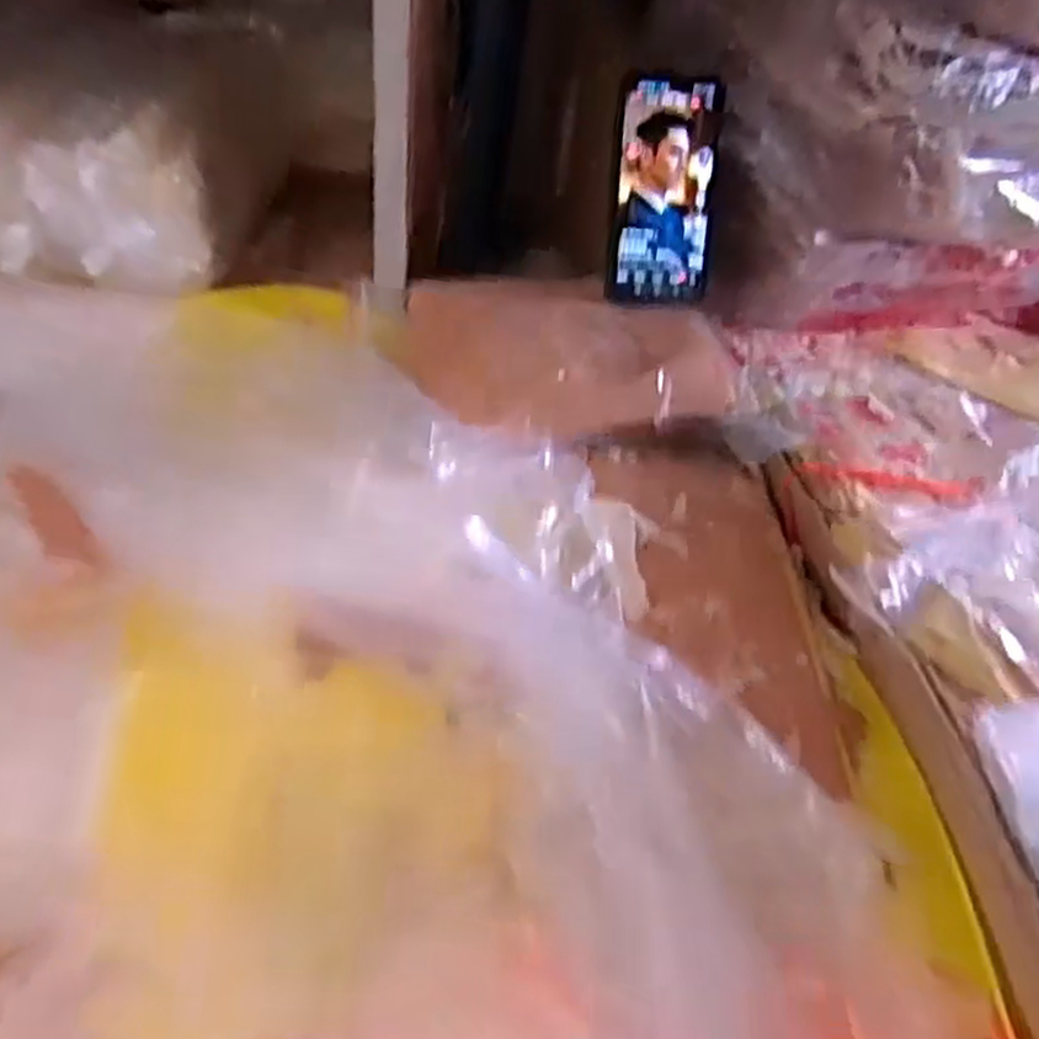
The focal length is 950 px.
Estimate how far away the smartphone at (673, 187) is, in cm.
68.0
